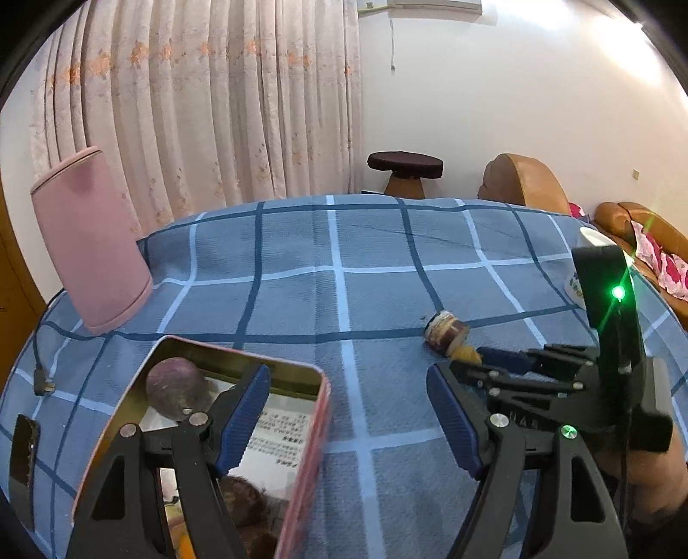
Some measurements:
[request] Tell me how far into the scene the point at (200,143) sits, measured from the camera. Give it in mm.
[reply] 880 millimetres
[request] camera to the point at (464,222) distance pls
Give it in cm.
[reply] 36.5 centimetres
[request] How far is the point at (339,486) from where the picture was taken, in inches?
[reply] 5.6 inches
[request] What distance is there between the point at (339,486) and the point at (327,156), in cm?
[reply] 212.1 centimetres
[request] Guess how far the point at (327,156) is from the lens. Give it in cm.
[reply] 186.8 centimetres
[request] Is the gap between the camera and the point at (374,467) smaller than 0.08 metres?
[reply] no
